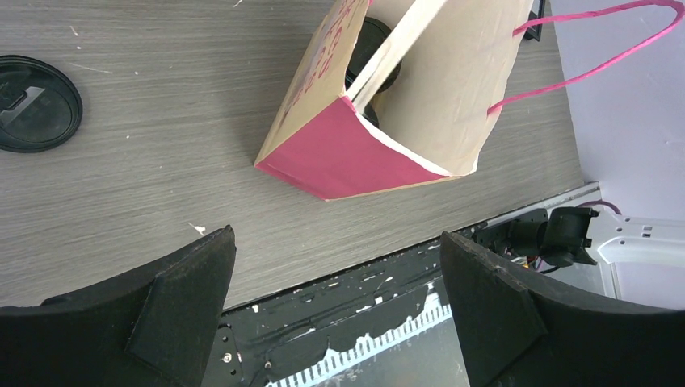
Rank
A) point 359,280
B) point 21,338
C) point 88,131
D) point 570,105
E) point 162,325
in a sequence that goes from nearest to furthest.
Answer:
point 21,338 → point 162,325 → point 88,131 → point 359,280 → point 570,105

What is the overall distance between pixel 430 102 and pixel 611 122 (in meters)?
0.614

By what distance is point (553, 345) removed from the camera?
70 millimetres

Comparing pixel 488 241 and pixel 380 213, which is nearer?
pixel 380 213

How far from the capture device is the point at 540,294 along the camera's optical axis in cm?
7.8

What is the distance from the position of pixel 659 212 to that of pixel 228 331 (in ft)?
2.741

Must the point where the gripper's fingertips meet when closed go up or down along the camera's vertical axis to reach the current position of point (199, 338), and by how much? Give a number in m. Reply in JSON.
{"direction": "down", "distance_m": 0.029}

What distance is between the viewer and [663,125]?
2.154 ft

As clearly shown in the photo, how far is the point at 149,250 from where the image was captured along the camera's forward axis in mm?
383

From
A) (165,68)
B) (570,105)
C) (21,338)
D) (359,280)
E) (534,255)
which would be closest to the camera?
(21,338)

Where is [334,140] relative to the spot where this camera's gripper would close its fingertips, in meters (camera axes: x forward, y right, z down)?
(0.105, -0.003, -0.058)

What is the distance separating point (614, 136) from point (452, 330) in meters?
0.548

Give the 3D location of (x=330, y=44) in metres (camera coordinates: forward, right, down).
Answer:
(0.280, -0.009, -0.122)

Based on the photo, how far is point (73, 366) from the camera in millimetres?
61

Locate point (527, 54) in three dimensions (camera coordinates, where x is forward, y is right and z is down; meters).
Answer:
(0.697, 0.372, -0.285)

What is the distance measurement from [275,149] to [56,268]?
25.0 centimetres

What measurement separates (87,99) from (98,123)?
0.088 ft

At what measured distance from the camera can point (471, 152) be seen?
0.245m

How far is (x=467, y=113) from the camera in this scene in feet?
0.909

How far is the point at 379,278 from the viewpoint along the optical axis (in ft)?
1.678

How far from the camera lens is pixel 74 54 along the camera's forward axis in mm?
362

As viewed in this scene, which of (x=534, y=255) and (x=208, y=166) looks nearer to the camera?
(x=208, y=166)

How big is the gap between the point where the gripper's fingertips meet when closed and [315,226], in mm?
326

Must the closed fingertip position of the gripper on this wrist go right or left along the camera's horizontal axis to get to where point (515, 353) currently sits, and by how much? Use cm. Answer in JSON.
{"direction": "right", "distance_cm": 4.5}

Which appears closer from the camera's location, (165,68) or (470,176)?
(165,68)

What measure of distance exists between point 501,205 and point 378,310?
1.023 ft

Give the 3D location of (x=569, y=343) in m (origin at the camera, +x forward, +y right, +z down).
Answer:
(0.065, 0.043, 0.028)
